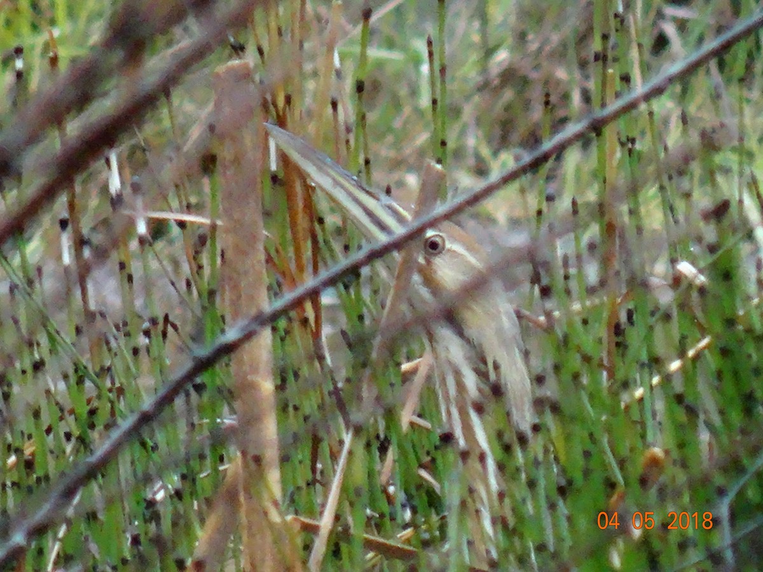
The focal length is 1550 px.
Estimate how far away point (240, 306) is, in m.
0.588
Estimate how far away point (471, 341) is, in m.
0.703
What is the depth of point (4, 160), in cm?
36.2
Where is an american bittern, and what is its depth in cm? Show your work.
Position in the image: (451, 339)
Edge pixels: (271, 125), (493, 558)
Apparent size = √((493 - 271)² + (558 - 125)²) = 487 px
Physical size ≈ 22.0 cm
Distance = focal length · physical size / apparent size = 1550 · 22.0 / 487 = 70.0 cm
